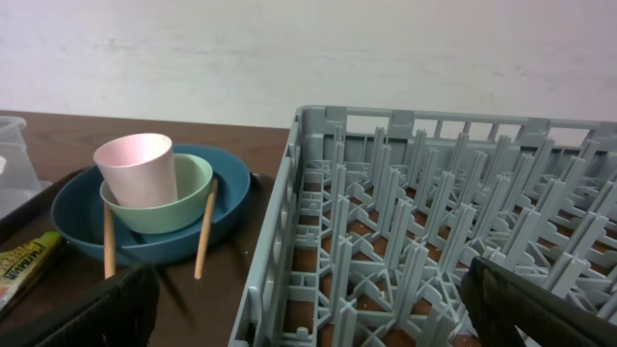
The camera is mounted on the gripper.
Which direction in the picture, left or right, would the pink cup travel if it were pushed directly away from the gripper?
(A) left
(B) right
(A) left
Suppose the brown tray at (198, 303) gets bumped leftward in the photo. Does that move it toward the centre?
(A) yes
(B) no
(B) no
